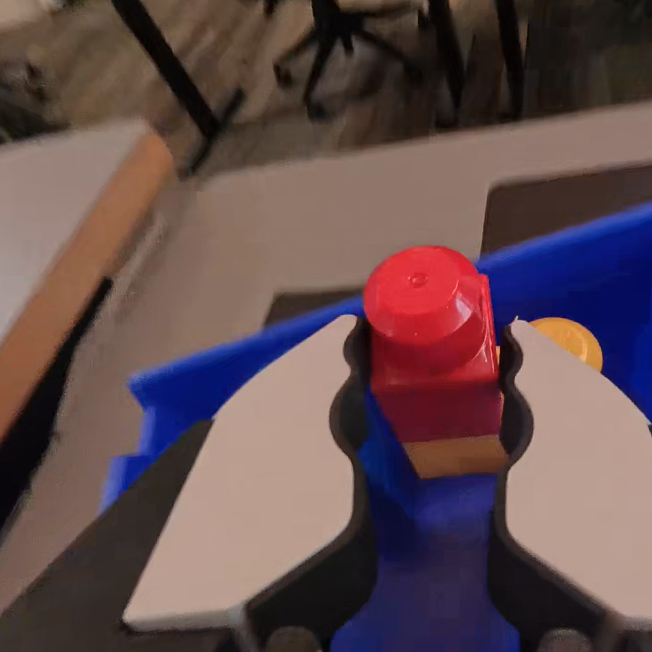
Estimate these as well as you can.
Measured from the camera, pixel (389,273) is 0.12 m away.
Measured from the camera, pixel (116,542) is 0.08 m away.
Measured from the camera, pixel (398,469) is 0.24 m away.
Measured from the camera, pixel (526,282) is 0.18 m away.
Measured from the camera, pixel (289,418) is 0.09 m away.
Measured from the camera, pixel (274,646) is 0.06 m away.
